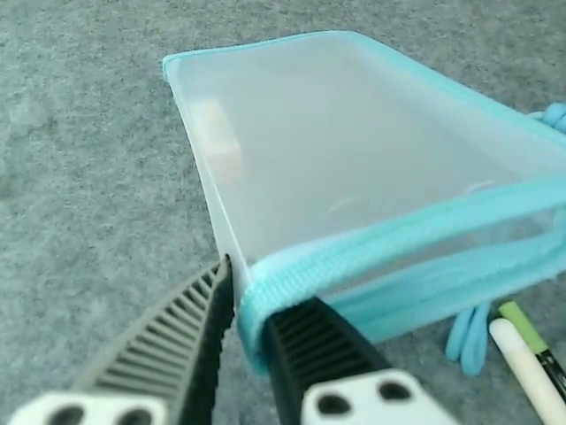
* **line length the surface at [111, 150] to the surface at [166, 254]:** 7.1 centimeters.
* **Euclidean the surface at [125, 123]–the surface at [81, 189]:** 4.6 centimeters.
* **range offset the surface at [111, 150] behind the surface at [325, 312]:** 11.8 centimeters.
* **proximity winner the surface at [166, 254] vs the surface at [125, 123]:** The surface at [166, 254].
